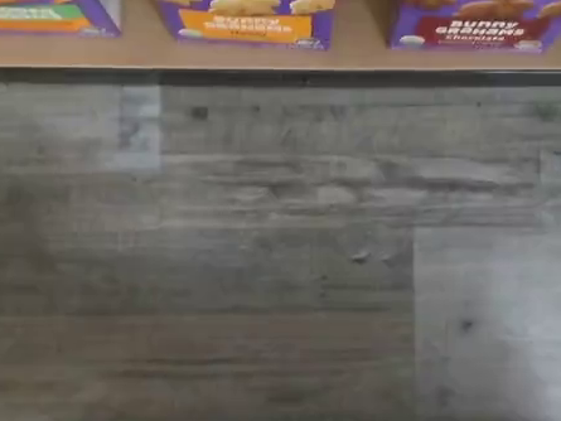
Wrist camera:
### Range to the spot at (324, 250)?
73.8 cm

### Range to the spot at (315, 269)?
73.6 cm

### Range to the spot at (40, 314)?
73.5 cm

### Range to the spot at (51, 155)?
75.4 cm

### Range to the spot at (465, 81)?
75.8 cm

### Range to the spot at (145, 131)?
75.6 cm

